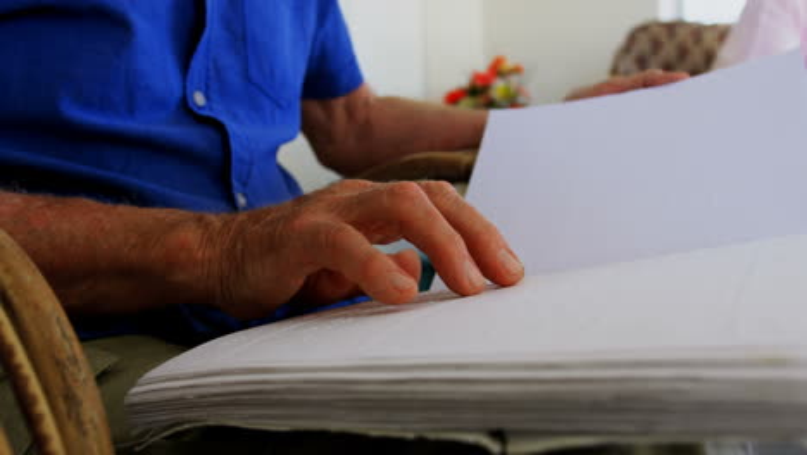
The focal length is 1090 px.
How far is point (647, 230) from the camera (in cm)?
92.3
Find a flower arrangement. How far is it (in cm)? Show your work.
Location: (492, 88)
Opposite edges: (445, 100), (523, 74)
Span in pixels = √((523 - 445)² + (100 - 74)²) = 82 px
Physical span ≈ 24.0 cm
Distance from the camera = focal length · physical span / span in pixels = 1090 · 24.0 / 82 = 319.0 cm
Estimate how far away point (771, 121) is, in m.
0.972
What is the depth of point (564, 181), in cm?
99.1
